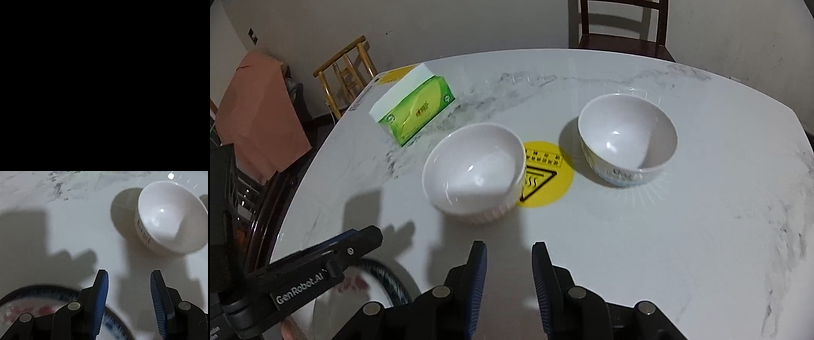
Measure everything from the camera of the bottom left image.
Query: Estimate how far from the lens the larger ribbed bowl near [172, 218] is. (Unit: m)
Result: Maybe 0.254 m.
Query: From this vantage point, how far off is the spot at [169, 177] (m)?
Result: 0.302 m from the camera.
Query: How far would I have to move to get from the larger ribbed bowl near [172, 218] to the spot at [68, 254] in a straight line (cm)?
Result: Best guess: 17.7 cm.
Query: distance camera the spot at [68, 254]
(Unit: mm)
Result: About 227 mm from the camera.
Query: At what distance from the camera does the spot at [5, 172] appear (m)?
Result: About 0.258 m.
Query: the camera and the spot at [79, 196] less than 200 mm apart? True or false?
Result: false
